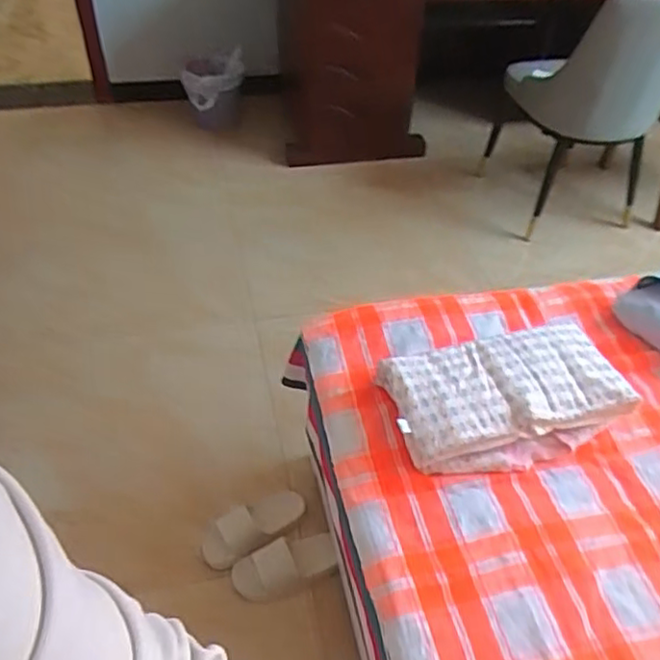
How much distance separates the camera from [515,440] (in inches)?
42.11

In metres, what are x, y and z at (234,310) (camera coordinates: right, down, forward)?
(-0.311, -0.064, 2.093)

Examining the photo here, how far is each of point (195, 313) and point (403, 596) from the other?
4.292 feet

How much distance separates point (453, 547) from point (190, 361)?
45.94 inches

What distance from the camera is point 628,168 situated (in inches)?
97.03

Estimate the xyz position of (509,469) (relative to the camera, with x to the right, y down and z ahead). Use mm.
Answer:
(304, 235, 1089)

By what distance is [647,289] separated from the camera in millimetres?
1336

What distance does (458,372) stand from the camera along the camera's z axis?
1146 mm

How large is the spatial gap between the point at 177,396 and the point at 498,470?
1.132 metres

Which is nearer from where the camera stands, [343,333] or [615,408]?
[615,408]

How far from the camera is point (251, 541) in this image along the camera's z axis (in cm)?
144.6

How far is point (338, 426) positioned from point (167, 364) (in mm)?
971

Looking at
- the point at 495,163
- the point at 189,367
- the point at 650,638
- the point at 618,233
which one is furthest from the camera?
the point at 495,163

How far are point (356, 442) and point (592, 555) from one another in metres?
0.416

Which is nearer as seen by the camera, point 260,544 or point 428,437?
point 428,437

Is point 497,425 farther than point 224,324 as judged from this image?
No

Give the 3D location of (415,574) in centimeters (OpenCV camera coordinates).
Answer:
(12.7, 36.5, 96.0)

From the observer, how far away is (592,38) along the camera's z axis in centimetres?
189.5

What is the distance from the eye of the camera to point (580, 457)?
112.2cm

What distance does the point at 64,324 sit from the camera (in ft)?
6.925

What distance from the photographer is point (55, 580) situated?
23.7cm

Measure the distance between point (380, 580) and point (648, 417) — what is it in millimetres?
585

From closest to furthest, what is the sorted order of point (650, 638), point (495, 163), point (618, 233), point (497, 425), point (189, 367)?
1. point (650, 638)
2. point (497, 425)
3. point (189, 367)
4. point (618, 233)
5. point (495, 163)
